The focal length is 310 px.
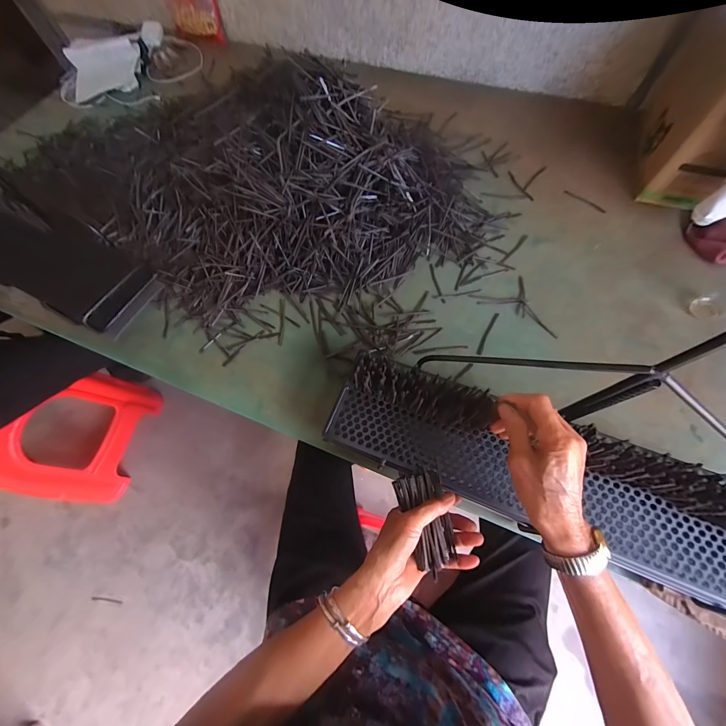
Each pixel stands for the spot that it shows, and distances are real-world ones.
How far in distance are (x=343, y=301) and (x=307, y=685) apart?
1.740ft

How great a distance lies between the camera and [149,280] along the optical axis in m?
0.598

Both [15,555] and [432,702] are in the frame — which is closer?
[432,702]

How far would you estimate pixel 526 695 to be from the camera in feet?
1.336

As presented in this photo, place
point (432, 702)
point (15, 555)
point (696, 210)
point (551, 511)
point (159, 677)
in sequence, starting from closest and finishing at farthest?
1. point (551, 511)
2. point (432, 702)
3. point (696, 210)
4. point (159, 677)
5. point (15, 555)

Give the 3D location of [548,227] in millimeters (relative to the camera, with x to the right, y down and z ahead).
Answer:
(394, -287, 655)

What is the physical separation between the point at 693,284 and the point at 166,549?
152.7 cm

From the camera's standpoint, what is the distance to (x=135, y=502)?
3.510 ft

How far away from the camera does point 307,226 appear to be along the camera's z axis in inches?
22.50

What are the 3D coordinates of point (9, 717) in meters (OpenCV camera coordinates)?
(-1.002, 1.006, 0.876)

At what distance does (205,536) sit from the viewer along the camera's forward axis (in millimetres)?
1026

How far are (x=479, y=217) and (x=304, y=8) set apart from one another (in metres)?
0.800

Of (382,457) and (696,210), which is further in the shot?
(696,210)

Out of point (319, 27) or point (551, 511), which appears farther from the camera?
point (319, 27)

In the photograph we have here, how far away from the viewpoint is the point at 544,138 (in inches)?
29.55

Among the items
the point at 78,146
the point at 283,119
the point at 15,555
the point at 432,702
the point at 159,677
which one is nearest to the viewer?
the point at 432,702

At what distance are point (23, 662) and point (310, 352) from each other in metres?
1.362

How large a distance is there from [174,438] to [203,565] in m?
0.431

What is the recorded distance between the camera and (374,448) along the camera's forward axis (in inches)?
16.71

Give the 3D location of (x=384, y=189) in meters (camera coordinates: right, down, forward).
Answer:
(0.039, -0.316, 0.563)

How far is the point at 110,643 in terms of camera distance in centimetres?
94.4

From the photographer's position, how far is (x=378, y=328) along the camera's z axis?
22.90 inches

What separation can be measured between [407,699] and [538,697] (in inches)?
9.00
